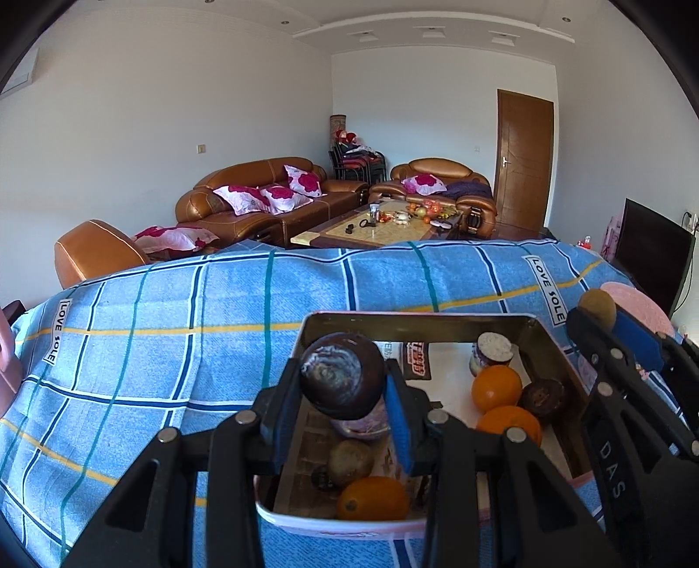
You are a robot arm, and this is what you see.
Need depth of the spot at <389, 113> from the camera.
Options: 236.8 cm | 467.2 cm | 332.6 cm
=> 332.6 cm
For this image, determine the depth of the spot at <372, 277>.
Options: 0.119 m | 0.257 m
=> 0.257 m
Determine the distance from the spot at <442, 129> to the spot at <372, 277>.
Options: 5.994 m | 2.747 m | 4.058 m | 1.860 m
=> 4.058 m
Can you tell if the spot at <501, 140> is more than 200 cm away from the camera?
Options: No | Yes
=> Yes
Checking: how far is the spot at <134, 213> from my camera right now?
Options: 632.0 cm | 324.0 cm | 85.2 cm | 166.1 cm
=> 166.1 cm
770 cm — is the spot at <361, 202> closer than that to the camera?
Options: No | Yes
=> Yes
